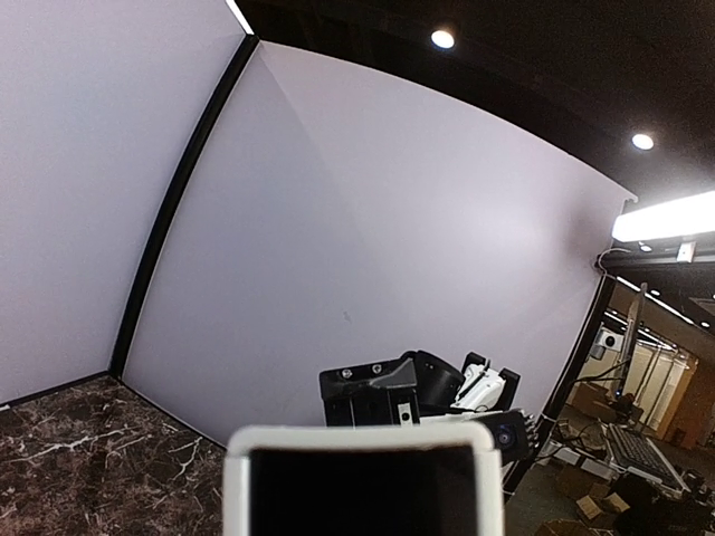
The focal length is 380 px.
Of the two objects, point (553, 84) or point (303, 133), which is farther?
point (553, 84)

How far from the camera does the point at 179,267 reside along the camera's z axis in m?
0.880

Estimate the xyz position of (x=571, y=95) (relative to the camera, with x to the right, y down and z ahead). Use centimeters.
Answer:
(157.6, -122.7, 220.0)

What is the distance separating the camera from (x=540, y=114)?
269.7 centimetres

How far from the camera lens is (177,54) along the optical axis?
65.8cm

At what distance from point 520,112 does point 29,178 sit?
3.283m

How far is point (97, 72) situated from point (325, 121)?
1.652ft

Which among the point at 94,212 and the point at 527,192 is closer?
the point at 94,212

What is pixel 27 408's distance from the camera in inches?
20.80

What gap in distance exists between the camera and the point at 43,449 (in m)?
0.465

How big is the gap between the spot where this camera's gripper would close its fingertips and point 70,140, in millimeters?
691

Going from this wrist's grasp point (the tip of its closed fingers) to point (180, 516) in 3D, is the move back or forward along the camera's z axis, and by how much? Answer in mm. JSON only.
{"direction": "back", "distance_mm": 23}

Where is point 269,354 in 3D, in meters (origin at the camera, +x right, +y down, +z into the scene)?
(-0.178, 0.193, 0.844)

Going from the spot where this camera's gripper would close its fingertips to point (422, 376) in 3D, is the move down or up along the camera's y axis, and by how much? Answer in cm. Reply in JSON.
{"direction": "down", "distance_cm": 4.3}

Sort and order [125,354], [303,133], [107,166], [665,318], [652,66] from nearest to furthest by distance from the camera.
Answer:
1. [107,166]
2. [303,133]
3. [125,354]
4. [652,66]
5. [665,318]

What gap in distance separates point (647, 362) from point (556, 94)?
454.0cm

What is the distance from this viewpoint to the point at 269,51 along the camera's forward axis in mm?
852

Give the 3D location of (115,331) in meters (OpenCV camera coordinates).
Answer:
(-0.597, 0.158, 0.853)

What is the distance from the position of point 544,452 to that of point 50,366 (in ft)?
3.666

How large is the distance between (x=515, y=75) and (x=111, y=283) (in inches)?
105.49

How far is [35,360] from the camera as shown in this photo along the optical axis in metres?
0.582

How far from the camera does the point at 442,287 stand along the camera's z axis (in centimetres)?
79.6

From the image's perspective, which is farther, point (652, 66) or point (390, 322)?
point (652, 66)

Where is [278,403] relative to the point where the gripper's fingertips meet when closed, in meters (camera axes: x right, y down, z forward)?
(-0.163, 0.256, 0.748)

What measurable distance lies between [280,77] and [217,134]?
0.210 m

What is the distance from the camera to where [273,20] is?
292.6 cm

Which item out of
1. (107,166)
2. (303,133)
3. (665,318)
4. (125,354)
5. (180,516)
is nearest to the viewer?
(180,516)
